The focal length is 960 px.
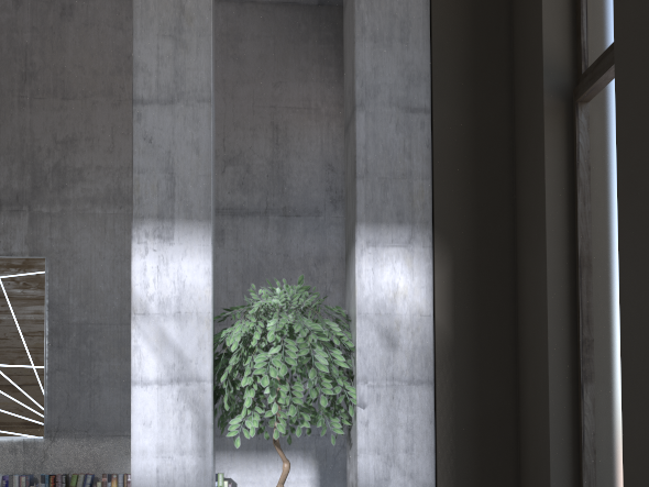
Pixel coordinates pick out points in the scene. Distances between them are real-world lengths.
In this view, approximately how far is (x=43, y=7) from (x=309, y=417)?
534 cm

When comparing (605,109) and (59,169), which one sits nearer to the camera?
(605,109)

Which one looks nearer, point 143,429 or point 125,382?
point 143,429

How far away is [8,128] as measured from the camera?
8.48 metres

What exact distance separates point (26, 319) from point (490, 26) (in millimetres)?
4740

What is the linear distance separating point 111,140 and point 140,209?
371 cm

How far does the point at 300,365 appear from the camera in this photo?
4920 mm

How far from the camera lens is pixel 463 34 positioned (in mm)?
5334

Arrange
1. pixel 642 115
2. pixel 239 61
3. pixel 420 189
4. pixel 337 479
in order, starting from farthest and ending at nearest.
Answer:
pixel 239 61, pixel 337 479, pixel 420 189, pixel 642 115

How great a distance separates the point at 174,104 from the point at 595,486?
9.31 ft

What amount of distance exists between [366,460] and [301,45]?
4914 mm

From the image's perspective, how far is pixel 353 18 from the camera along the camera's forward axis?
5.31m

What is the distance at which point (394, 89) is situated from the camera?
17.2ft

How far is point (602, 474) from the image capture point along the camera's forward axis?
4309 mm

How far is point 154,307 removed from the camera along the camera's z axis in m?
4.92

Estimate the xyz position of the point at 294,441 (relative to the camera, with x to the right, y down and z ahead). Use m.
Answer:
(-0.26, 1.70, 8.19)

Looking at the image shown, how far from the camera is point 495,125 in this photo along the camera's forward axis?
5257 mm

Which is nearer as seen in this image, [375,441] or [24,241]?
[375,441]

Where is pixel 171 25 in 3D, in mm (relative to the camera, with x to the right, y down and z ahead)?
(-786, -1102, 5202)

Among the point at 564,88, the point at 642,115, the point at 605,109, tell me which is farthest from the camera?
the point at 564,88

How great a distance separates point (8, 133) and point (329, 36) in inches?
114

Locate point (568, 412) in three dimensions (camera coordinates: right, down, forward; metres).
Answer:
(1.16, 0.80, 4.49)

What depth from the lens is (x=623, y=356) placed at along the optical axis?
3.64 metres
